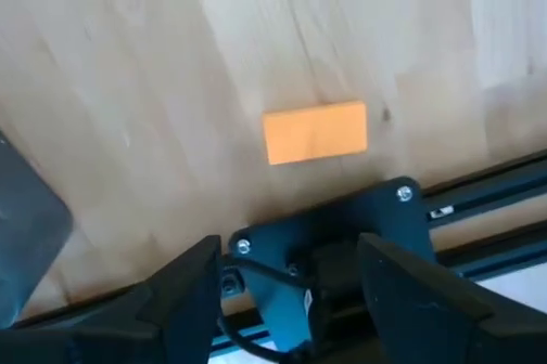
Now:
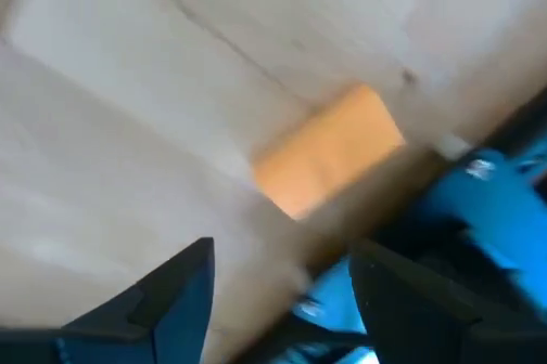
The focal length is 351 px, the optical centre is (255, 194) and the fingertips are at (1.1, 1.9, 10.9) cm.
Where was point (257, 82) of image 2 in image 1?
[299, 60]
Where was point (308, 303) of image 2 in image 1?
[243, 241]
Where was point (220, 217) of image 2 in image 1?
[220, 141]
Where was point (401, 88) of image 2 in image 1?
[379, 120]
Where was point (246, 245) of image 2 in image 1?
[222, 175]
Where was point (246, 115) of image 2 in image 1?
[281, 78]
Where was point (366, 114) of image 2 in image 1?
[353, 118]
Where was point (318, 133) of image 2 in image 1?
[319, 116]
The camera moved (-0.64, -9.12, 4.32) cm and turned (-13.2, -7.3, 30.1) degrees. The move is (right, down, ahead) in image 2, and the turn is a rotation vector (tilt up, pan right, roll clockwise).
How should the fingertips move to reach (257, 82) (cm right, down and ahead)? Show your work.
In image 1: (299, 60)
Lens distortion: small
Corrected for the turn = (299, 60) rotated by (13.2, 7.3, -30.1) degrees = (245, -60)
Parallax in y = -60 − 82 = -142 px
Pixels from centre = -60 − 194 = -254 px
Depth = (focal length × move down − pixels from centre × move ahead) / parallax = (351 × (-9.12) − (-254) × 4.32) / (-142) = (-3201.12 − (-1097.28)) / (-142) = -2103.84 / (-142) = 14.8 cm
Right of the camera = (x − centre x) × depth / focal length = (257 − 255) × 14.8 / 351 = 0.1 cm
Down from the camera = (y − centre y) × depth / focal length = (82 − 194) × 14.8 / 351 = -4.7 cm
From the fingertips = (right, down, depth) − fingertips = (0.1, -4.7, 14.8) − (1.1, 1.9, 10.9) = (-1.0, -6.6, 3.9) cm
Is that point where the fingertips would close? no
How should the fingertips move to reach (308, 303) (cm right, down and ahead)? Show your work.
In image 1: (243, 241)
Lens distortion: small
Corrected for the turn = (243, 241) rotated by (13.2, 7.3, -30.1) degrees = (290, 151)
Parallax in y = 151 − 303 = -152 px
Pixels from centre = 151 − 194 = -43 px
Depth = (focal length × move down − pixels from centre × move ahead) / parallax = (351 × (-9.12) − (-43) × 4.32) / (-152) = (-3201.12 − (-185.76)) / (-152) = -3015.36 / (-152) = 19.8 cm
Right of the camera = (x − centre x) × depth / focal length = (308 − 255) × 19.8 / 351 = 3.0 cm
Down from the camera = (y − centre y) × depth / focal length = (303 − 194) × 19.8 / 351 = 6.1 cm
From the fingertips = (right, down, depth) − fingertips = (3.0, 6.1, 19.8) − (1.1, 1.9, 10.9) = (1.9, 4.2, 8.9) cm
Is that point where the fingertips would close? no
